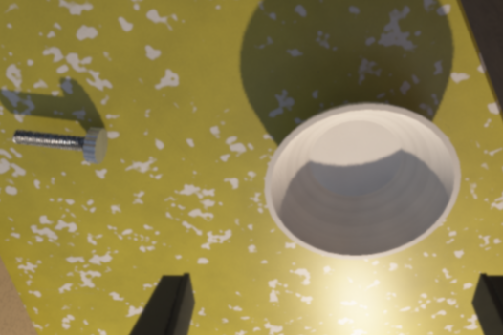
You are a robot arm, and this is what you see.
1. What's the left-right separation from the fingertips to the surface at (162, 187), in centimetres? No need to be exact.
Should be 9cm left.
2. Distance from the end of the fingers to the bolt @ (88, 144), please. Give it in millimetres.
approx 158mm
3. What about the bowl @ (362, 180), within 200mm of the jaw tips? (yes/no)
Yes.
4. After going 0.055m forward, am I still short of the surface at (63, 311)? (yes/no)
Yes.
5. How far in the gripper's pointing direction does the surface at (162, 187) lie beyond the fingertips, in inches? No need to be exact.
That'd be 5in.
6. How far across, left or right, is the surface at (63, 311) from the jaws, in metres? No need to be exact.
It's 0.18m left.
